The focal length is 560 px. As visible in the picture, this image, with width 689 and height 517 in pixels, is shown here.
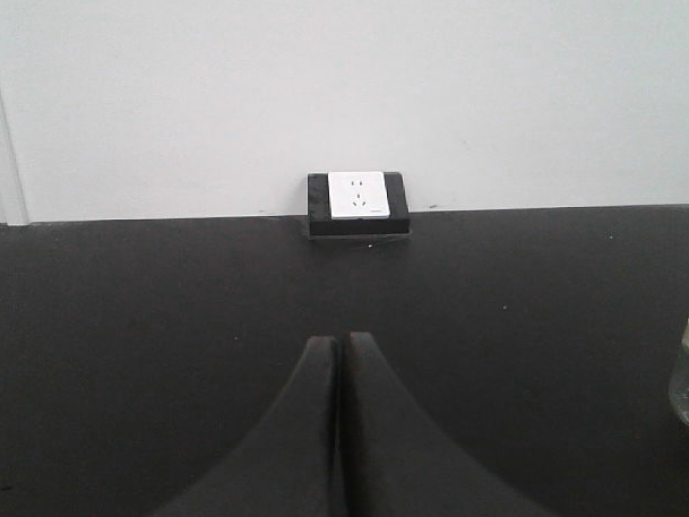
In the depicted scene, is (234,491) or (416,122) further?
(416,122)

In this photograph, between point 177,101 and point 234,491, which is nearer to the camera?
point 234,491

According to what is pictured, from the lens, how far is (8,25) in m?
0.73

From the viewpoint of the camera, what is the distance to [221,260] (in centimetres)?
73.3

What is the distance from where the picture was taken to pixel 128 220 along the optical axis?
2.812 feet

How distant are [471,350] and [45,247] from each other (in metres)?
0.58

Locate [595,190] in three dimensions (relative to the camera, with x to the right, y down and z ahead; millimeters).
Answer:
(407, -111, 912)

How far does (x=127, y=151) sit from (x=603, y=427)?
2.295 ft

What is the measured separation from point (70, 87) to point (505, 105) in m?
0.63

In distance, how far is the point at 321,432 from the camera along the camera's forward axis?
8.1cm

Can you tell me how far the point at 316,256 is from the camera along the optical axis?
74.5 centimetres

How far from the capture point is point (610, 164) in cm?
89.5

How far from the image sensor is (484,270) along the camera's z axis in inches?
27.91

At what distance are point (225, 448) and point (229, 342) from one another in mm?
144

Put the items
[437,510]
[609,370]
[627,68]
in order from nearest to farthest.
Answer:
[437,510], [609,370], [627,68]

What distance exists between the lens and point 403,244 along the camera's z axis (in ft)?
2.56

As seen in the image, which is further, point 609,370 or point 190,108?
point 190,108

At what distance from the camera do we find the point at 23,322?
594mm

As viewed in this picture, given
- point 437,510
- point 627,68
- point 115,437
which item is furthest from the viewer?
point 627,68

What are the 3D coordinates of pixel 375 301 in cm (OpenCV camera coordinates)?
(3.5, 4.9, 63.9)

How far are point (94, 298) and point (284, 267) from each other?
224 millimetres

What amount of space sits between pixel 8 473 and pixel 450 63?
71.0cm

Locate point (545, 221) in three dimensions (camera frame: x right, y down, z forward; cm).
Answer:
(30.7, -5.7, 85.9)
